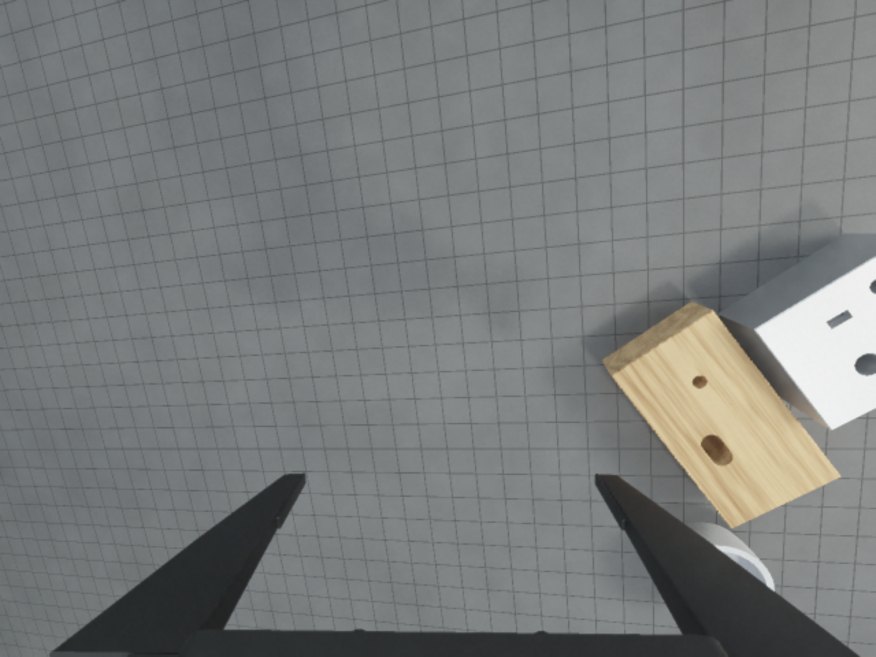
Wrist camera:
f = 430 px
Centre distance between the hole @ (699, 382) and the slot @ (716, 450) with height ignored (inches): 1.4
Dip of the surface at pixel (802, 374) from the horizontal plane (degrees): 0
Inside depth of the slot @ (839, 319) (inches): 0.2
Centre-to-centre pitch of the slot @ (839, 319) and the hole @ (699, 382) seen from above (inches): 2.2
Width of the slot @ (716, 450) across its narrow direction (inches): 0.4
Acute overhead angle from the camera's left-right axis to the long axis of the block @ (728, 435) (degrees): 50
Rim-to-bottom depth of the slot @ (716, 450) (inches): 0.6
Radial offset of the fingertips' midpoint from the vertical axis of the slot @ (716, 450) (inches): 4.6
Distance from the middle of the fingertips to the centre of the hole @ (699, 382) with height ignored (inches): 4.2
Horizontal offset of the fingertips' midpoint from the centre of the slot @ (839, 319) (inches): 6.2
